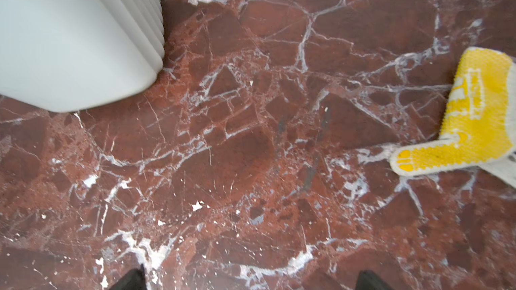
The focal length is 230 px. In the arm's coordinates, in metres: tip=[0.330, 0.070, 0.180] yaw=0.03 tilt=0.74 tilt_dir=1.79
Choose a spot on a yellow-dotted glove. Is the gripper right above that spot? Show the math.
Yellow-dotted glove: pixel (512, 107)
Going straight down, the gripper lands at: (270, 237)
Error right in the picture ≈ 0.250 m
Error up in the picture ≈ 0.122 m
Picture right, in the arm's axes = (cos(yaw), sin(yaw)) = (cos(0.03), sin(0.03)) = (1.000, 0.030)
Picture up, in the arm's axes = (-sin(yaw), cos(yaw)) = (-0.030, 1.000)
Move = error right × picture right + error up × picture up = 0.250 × (1.000, 0.030) + 0.122 × (-0.030, 1.000) = (0.246, 0.130) m
Target = tip + move = (0.330, 0.070) + (0.246, 0.130) = (0.576, 0.200) m
Length of the move = √(0.246² + 0.130²) = 0.278 m
Lined up (within 0.02 m)? 0.278 ≥ 0.02, so no
